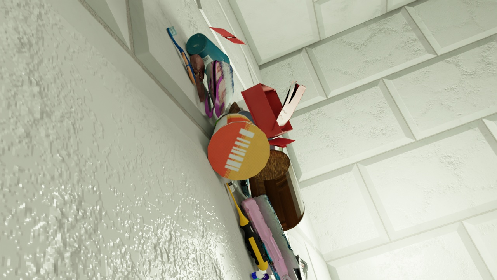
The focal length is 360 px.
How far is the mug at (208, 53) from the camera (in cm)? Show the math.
Endpoints: (197, 33), (229, 63)
Actual span ~ 11.4 cm
Span in the image = sqrt((229 - 197)**2 + (63 - 33)**2) = 44 px
Distance = focal length * actual span / span in the image = 360 * 11.4 / 44 = 93.3 cm
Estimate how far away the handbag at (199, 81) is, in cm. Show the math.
Endpoints: (193, 54), (204, 101)
Actual span ~ 11.4 cm
Span in the image = sqrt((204 - 193)**2 + (101 - 54)**2) = 48 px
Distance = focal length * actual span / span in the image = 360 * 11.4 / 48 = 85.5 cm
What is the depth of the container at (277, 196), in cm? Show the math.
Endpoints: (271, 180), (288, 230)
Actual span ~ 12.8 cm
Span in the image = sqrt((288 - 271)**2 + (230 - 180)**2) = 53 px
Distance = focal length * actual span / span in the image = 360 * 12.8 / 53 = 86.9 cm
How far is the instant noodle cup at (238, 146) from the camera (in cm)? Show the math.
Endpoints: (238, 113), (238, 180)
Actual span ~ 14.3 cm
Span in the image = 180 - 113 = 67 px
Distance = focal length * actual span / span in the image = 360 * 14.3 / 67 = 76.8 cm
